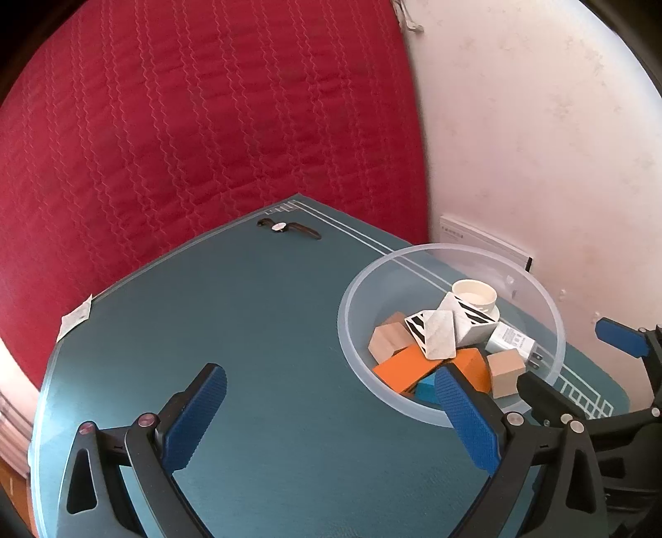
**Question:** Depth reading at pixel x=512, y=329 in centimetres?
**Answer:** Approximately 19.0 centimetres.

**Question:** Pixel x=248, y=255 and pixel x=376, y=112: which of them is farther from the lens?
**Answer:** Pixel x=376, y=112, I'd say.

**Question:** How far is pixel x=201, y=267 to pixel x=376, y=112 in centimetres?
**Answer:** The distance is about 65.0 centimetres.

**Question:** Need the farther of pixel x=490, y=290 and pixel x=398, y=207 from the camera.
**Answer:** That would be pixel x=398, y=207.

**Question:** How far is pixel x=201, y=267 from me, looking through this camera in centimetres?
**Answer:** 43.0 centimetres from the camera.

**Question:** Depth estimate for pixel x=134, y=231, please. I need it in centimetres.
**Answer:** That's 47.8 centimetres.

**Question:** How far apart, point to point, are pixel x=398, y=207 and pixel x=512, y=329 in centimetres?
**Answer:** Looks like 72.1 centimetres.

